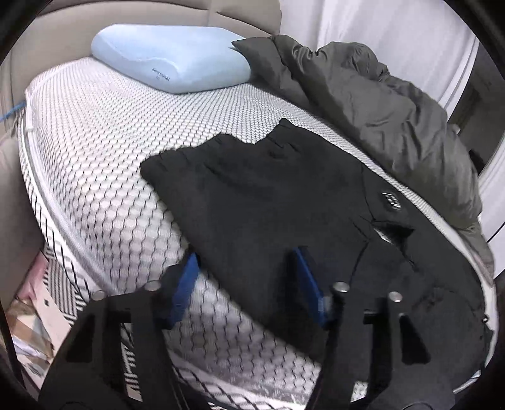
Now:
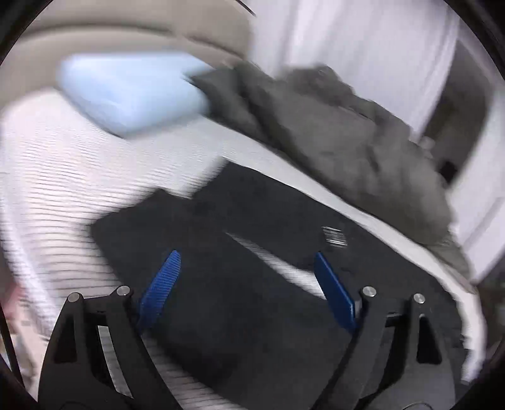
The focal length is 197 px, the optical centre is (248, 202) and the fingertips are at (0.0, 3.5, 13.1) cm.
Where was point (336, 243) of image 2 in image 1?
[397, 206]
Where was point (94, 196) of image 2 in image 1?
[152, 141]
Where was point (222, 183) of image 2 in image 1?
[286, 138]
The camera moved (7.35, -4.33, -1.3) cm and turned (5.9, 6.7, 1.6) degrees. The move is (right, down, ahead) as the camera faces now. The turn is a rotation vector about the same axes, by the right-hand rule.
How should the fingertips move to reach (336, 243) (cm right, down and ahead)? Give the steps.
Same point in image 1: (397, 206)
Lens distortion: too large to triangulate
Estimated depth ~ 33.7 cm
Right of the camera ~ 16.5 cm
Down from the camera ~ 7.8 cm
From the fingertips = (right, down, depth) - fingertips = (16.5, 7.8, 33.7) - (0.0, 3.5, 13.1) = (16.5, 4.3, 20.6) cm
Between the fingers? no
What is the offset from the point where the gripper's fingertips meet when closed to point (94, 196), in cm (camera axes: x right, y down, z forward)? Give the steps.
Same point in image 1: (152, 141)
Lens distortion: too large to triangulate
Estimated depth ~ 21.5 cm
Right of the camera ~ -21.8 cm
Down from the camera ~ -0.7 cm
From the fingertips = (right, down, depth) - fingertips = (-21.8, -0.7, 21.5) - (0.0, 3.5, 13.1) = (-21.8, -4.2, 8.4) cm
Between the fingers? no
